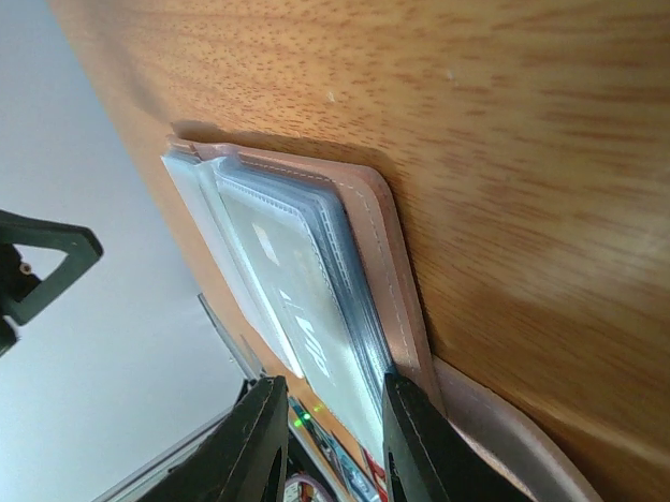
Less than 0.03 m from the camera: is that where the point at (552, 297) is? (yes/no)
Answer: no
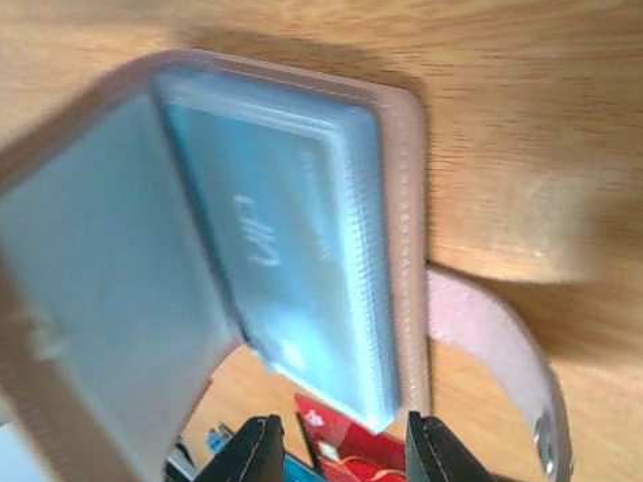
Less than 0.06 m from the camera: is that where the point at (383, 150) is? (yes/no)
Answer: no
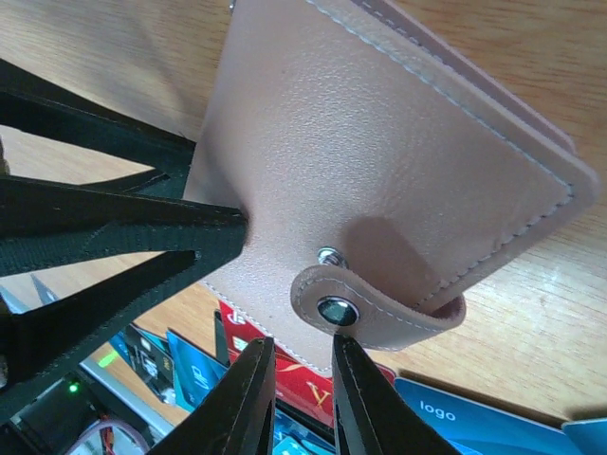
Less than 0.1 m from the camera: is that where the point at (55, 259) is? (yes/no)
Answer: yes
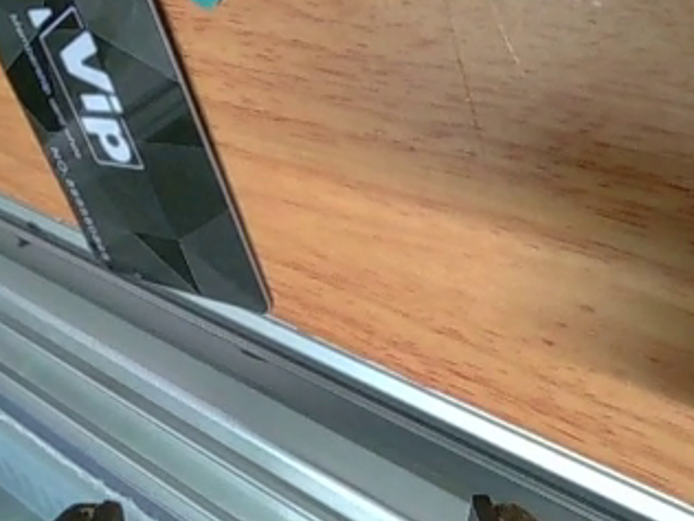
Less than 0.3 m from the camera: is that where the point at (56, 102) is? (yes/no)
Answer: yes
